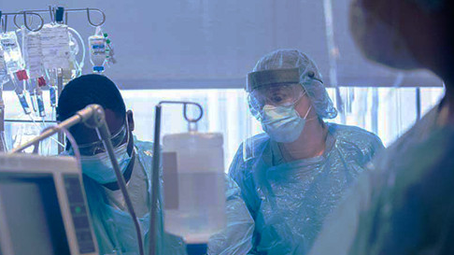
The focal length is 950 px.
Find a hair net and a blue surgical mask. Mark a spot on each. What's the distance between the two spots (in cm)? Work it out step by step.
Hair net: at (305, 79), depth ~ 284.8 cm
Blue surgical mask: at (105, 164), depth ~ 246.3 cm
Gap across the image ~ 59.6 cm
Depth gap = 284.8 - 246.3 = 38.5 cm
Total distance = sqrt(gap across the image**2 + depth gap**2) = sqrt(59.6**2 + 38.5**2) = 71.0 cm
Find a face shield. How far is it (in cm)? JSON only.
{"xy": [273, 90], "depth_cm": 280.4}
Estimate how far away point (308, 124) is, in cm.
288.9
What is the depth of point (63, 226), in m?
1.49
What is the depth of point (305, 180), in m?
2.85
